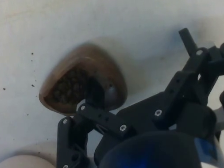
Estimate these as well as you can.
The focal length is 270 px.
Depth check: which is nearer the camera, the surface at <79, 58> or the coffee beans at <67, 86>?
The surface at <79, 58>.
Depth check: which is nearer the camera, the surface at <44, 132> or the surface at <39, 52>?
The surface at <39, 52>.
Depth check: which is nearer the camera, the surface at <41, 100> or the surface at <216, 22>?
The surface at <216, 22>.
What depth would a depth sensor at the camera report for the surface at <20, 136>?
35.8 centimeters.
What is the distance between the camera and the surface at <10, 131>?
35.3 centimeters.
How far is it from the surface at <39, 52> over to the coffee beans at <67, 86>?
4.5 centimeters.
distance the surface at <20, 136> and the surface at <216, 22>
27.3 centimeters.
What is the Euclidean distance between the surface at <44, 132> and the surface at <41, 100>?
7.9 centimeters.
